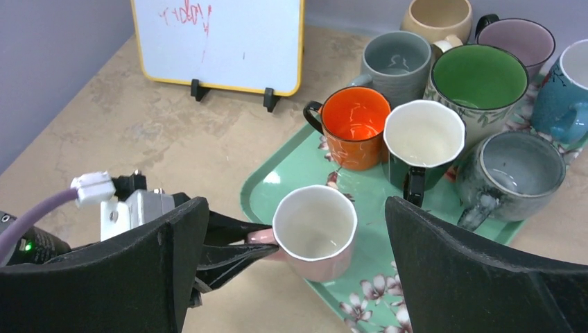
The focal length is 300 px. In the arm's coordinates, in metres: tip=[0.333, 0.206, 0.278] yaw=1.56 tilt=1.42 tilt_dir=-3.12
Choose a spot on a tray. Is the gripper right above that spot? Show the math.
Tray: pixel (362, 295)
Where the gripper would land: (333, 270)
Offset right in the image ~ 0.025 m
Offset up in the image ~ -0.012 m
Image right, in the arm's axes = (cos(yaw), sin(yaw)) = (cos(1.56), sin(1.56)) = (0.011, 1.000)
Image up, in the arm's axes = (-sin(yaw), cos(yaw)) = (-1.000, 0.011)
Move = offset right * image right + offset up * image up = 0.025 * (0.011, 1.000) + (-0.012) * (-1.000, 0.011) = (0.012, 0.025) m
New position = tip + move = (0.333, 0.206) + (0.012, 0.025) = (0.345, 0.231) m
Length of the move = sqrt(0.012**2 + 0.025**2) = 0.028 m
Lined up (within 0.02 m)? 0.028 >= 0.02, so no
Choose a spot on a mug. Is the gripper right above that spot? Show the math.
Mug: pixel (313, 229)
Where the gripper would land: (333, 270)
Offset right in the image ~ -0.023 m
Offset up in the image ~ 0.052 m
Image right, in the arm's axes = (cos(yaw), sin(yaw)) = (cos(1.56), sin(1.56)) = (0.011, 1.000)
Image up, in the arm's axes = (-sin(yaw), cos(yaw)) = (-1.000, 0.011)
Move = offset right * image right + offset up * image up = -0.023 * (0.011, 1.000) + 0.052 * (-1.000, 0.011) = (-0.052, -0.022) m
New position = tip + move = (0.333, 0.206) + (-0.052, -0.022) = (0.281, 0.184) m
Length of the move = sqrt((-0.052)**2 + (-0.022)**2) = 0.056 m
Lined up (within 0.02 m)? 0.056 >= 0.02, so no
